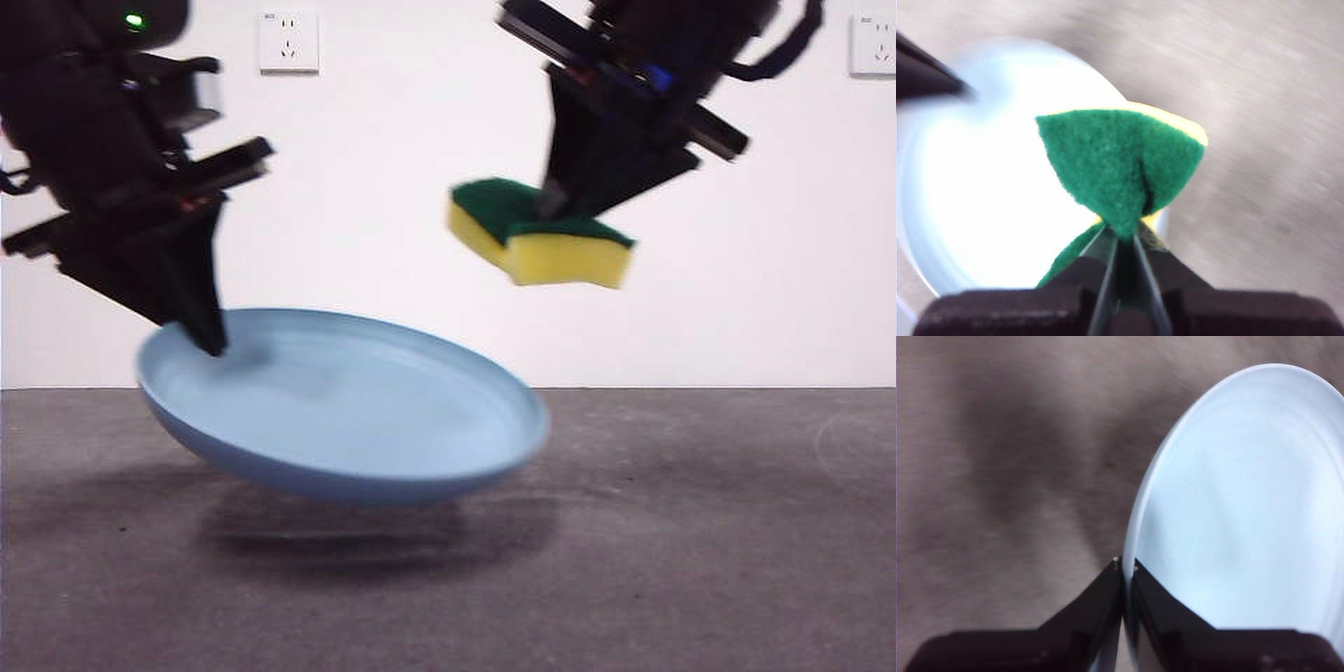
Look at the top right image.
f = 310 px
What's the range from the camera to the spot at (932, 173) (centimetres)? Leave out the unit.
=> 27.7
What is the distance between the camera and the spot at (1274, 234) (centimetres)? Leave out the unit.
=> 25.5
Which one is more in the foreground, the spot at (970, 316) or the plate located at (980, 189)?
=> spot at (970, 316)
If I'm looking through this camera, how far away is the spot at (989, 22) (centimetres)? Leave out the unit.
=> 38.1
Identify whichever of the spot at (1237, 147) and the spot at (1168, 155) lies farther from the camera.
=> spot at (1237, 147)
